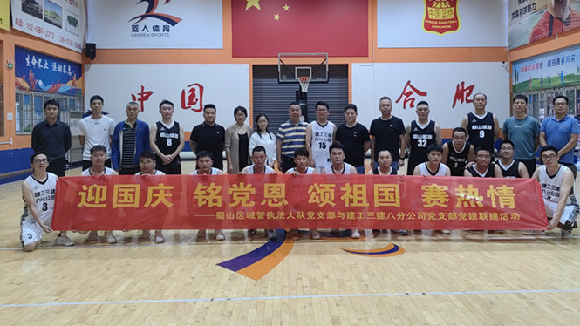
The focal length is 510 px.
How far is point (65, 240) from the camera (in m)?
6.207
